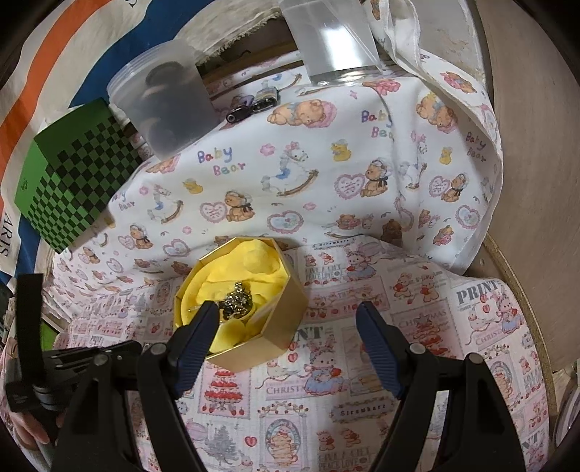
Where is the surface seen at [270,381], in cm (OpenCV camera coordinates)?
(-1.4, 10.6, 15.0)

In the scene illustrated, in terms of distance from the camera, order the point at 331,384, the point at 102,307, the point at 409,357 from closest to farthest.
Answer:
the point at 409,357 → the point at 331,384 → the point at 102,307

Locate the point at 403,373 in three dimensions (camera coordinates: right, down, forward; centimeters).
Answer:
(4.1, 4.6, 6.2)

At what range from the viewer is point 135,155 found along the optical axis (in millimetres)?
245

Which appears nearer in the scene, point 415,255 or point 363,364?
point 363,364

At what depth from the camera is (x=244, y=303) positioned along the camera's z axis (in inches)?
7.65

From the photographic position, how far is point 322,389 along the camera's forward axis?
13.3cm

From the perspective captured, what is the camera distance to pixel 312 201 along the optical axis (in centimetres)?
19.2

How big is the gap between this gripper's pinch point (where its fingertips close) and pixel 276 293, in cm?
6.3

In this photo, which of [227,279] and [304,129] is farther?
[227,279]

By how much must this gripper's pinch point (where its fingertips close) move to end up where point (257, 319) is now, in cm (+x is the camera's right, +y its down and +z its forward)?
(-2.3, 1.5, 1.8)

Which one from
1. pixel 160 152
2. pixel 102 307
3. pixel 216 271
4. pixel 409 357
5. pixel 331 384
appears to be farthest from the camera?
pixel 102 307

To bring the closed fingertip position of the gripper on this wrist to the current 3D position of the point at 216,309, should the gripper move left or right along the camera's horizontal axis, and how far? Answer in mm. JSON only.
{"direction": "left", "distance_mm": 39}

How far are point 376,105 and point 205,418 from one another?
0.288 m

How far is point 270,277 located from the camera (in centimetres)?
20.0

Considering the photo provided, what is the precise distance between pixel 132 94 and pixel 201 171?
0.352 feet

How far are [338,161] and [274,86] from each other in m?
0.130

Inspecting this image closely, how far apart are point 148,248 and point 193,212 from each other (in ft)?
0.290

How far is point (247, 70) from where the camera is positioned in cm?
19.6

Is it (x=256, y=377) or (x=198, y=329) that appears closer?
(x=198, y=329)

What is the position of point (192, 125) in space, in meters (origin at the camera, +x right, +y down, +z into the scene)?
(-0.087, -0.109, 0.167)

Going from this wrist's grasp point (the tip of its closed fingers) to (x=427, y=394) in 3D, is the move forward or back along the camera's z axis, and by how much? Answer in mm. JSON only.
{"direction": "back", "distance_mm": 82}

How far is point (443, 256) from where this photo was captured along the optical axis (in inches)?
9.76

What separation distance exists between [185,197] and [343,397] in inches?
8.50

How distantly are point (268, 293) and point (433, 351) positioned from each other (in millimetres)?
149

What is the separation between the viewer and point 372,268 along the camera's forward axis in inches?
7.77

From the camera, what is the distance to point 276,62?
19.0cm
